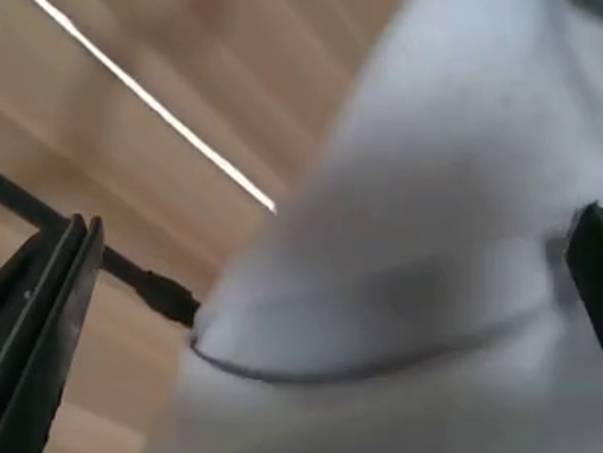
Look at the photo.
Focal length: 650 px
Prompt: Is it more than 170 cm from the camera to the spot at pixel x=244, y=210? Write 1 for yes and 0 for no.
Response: 0

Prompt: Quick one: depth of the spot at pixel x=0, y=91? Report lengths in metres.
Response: 0.70 m.

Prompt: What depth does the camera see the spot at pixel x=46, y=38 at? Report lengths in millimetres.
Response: 688 mm.

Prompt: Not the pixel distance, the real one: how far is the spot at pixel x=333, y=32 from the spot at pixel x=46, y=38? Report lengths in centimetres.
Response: 36 cm.

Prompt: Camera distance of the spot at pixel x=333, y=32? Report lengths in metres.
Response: 0.87 m.

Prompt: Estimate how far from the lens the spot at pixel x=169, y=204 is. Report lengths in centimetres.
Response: 86 cm.

